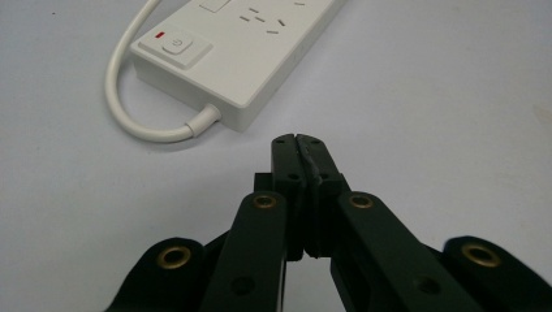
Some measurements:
the point at (69, 173) depth value (m) = 0.151
the point at (535, 107) depth (m) = 0.233
the point at (142, 40) depth (from camera) (m) = 0.173
